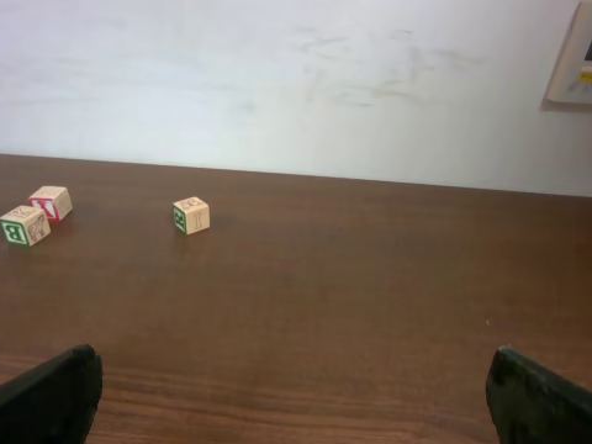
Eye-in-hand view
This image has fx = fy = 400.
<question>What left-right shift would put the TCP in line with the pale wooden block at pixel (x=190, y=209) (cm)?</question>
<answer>My estimate is 11.8 centimetres to the left.</answer>
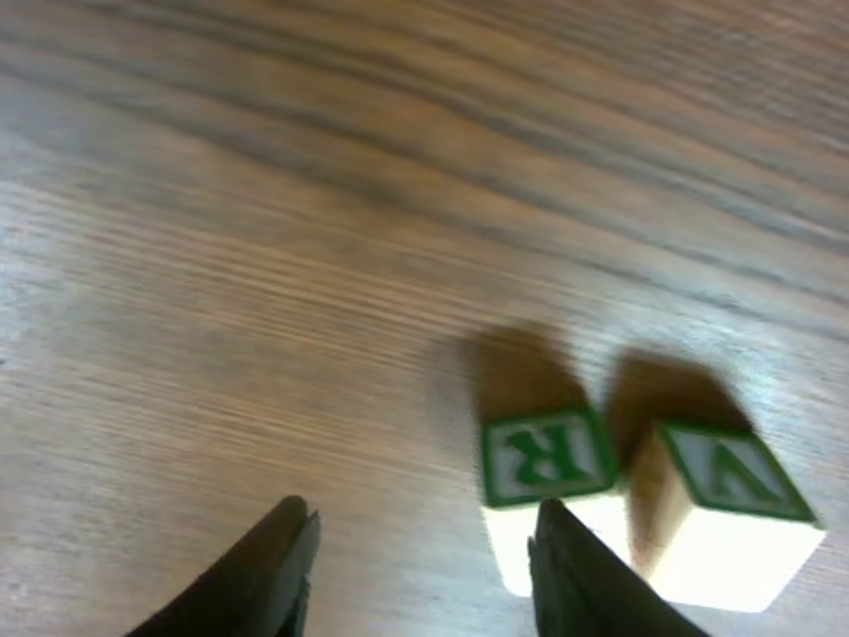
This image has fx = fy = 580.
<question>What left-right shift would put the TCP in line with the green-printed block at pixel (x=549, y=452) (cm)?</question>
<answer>My estimate is 3.0 centimetres to the right.</answer>
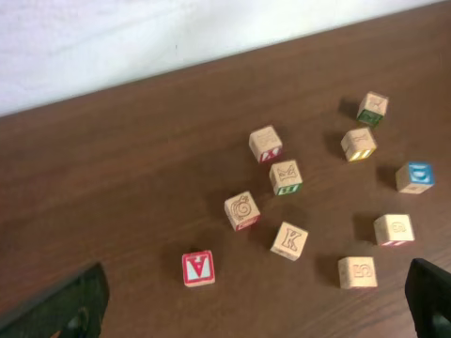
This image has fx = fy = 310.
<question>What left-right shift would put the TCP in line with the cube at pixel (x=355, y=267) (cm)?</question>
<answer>My estimate is 10.4 centimetres to the right.</answer>
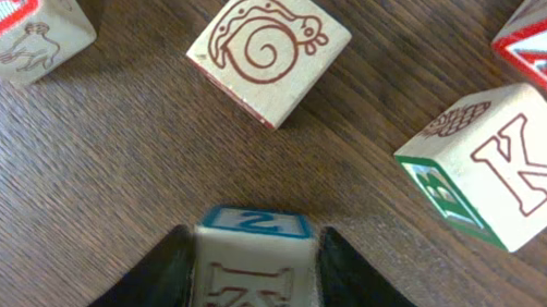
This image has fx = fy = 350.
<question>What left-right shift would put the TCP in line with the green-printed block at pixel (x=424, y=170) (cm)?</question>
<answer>My estimate is 4.9 centimetres to the right.</answer>
